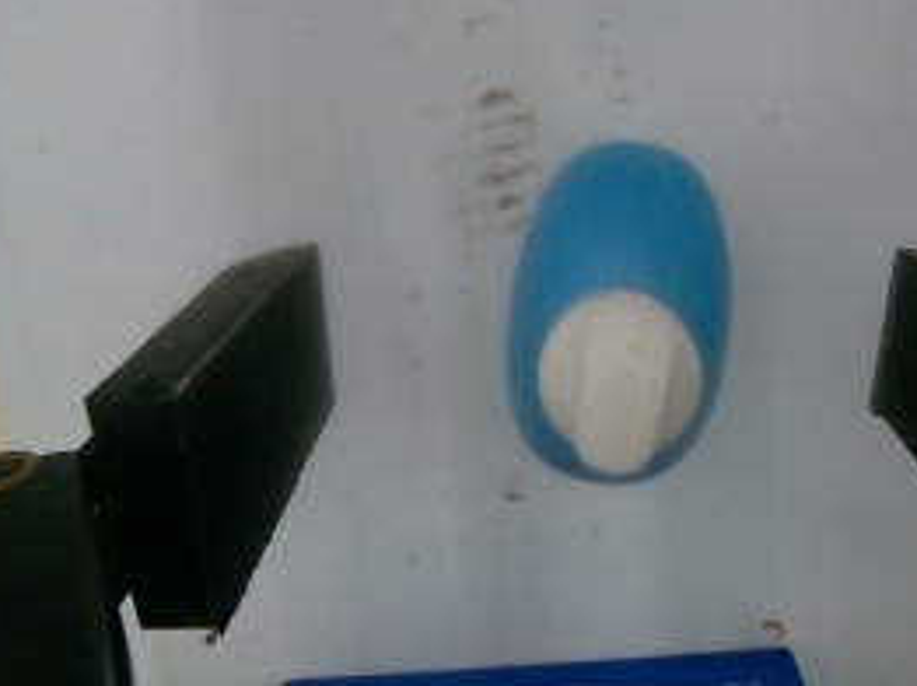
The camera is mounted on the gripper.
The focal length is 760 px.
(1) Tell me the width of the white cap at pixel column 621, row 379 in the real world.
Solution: 3.1 centimeters.
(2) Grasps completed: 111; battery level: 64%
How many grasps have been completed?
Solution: 111 grasps.
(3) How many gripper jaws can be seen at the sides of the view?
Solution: Two.
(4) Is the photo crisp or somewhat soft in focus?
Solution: Somewhat soft and blurry.
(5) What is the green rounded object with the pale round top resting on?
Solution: It's blue, not green, and rests on a pale surface.
